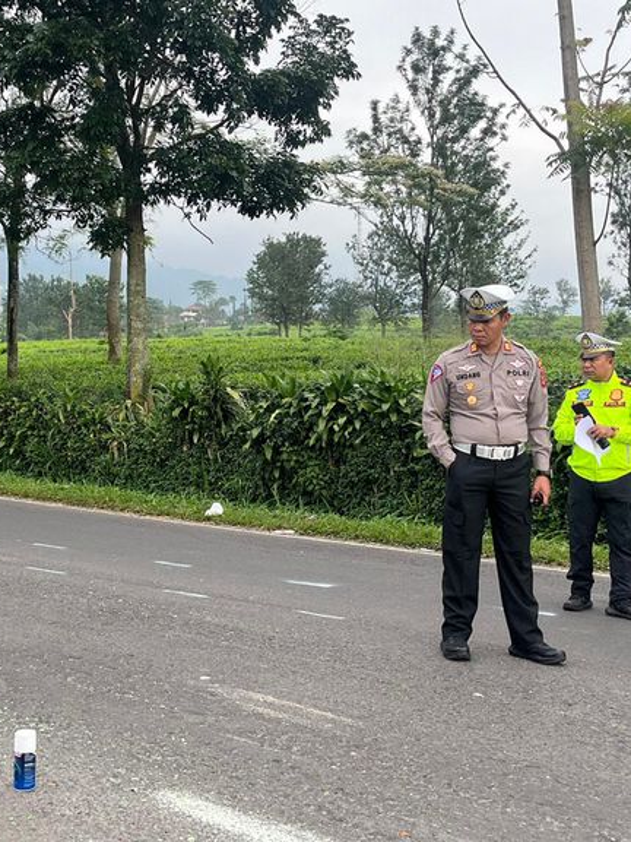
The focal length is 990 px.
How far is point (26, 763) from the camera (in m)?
3.654
